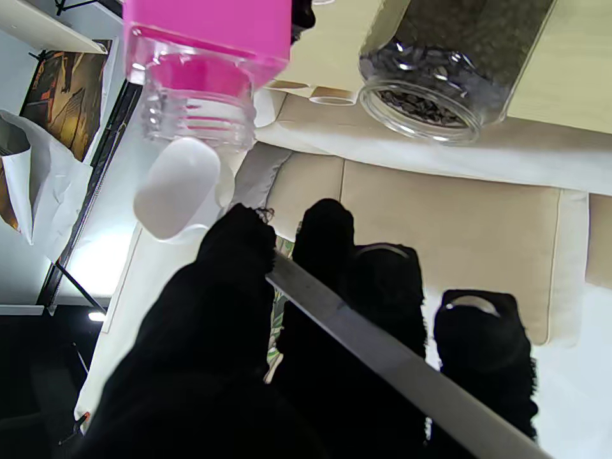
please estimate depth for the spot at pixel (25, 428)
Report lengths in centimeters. 215.3
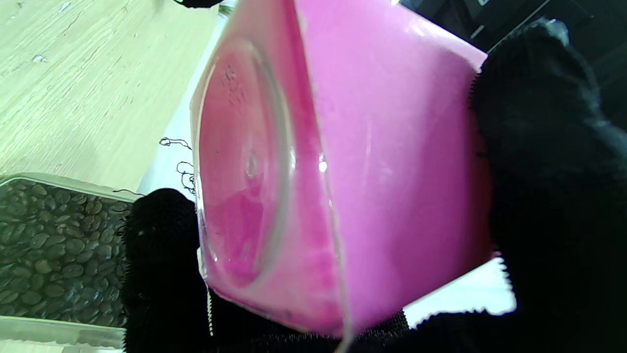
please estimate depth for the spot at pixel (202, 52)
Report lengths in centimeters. 75.8
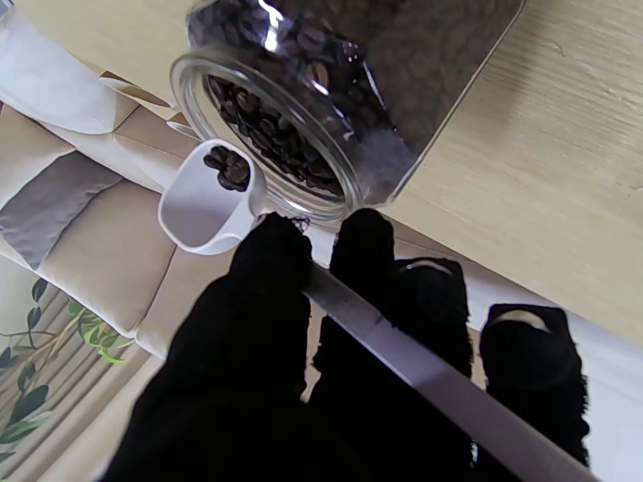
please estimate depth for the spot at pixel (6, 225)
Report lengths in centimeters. 63.0
